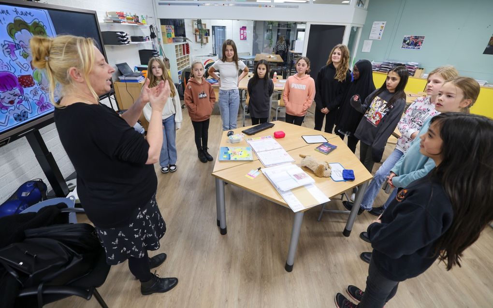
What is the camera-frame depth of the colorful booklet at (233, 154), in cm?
195.6
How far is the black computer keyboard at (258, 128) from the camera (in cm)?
243.6
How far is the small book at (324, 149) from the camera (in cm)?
208.3
